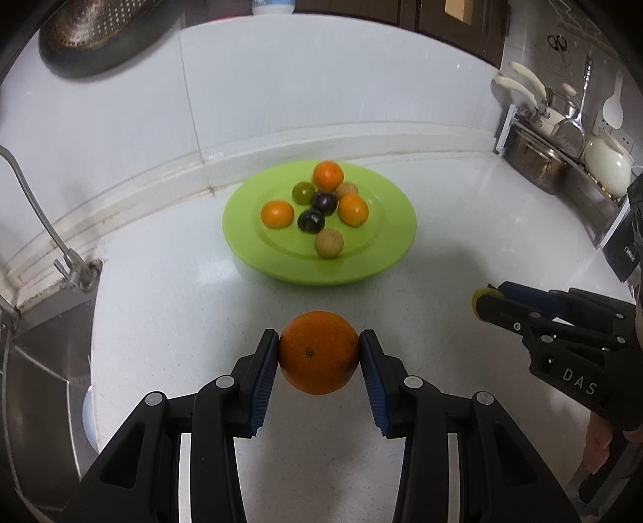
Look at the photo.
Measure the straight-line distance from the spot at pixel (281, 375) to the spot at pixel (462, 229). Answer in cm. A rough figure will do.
28
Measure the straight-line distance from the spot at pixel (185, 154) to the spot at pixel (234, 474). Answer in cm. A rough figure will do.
36
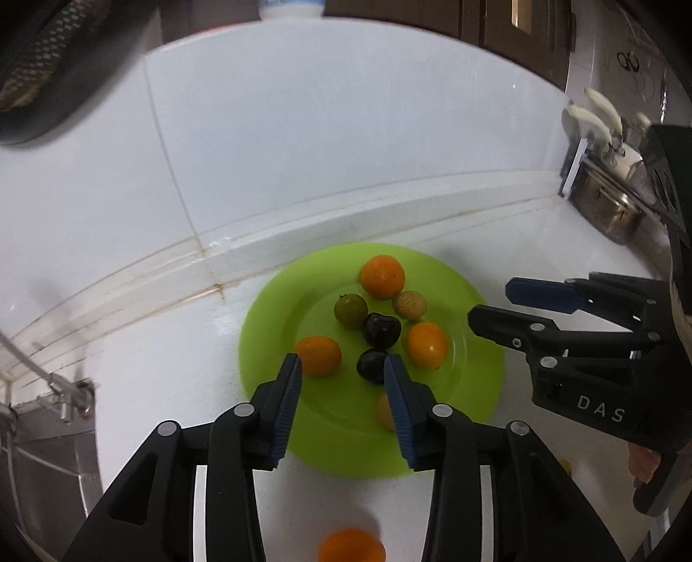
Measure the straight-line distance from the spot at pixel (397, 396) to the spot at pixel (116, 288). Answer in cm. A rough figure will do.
29
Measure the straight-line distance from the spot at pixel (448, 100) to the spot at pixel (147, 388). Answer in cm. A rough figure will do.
43
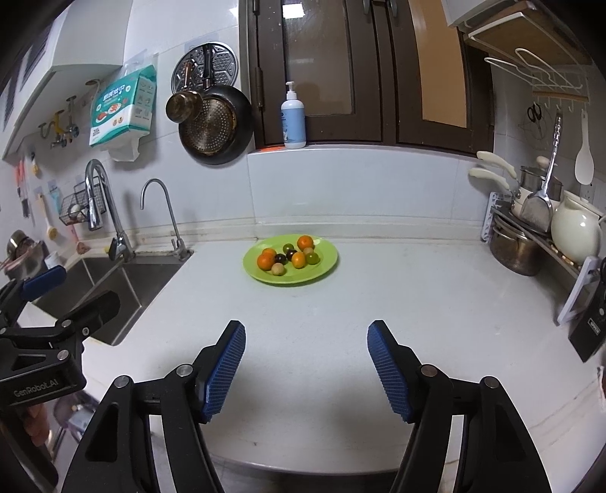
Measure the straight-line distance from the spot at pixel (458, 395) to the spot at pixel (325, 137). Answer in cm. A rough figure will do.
64
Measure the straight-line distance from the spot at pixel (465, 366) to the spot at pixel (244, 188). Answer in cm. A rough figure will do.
64
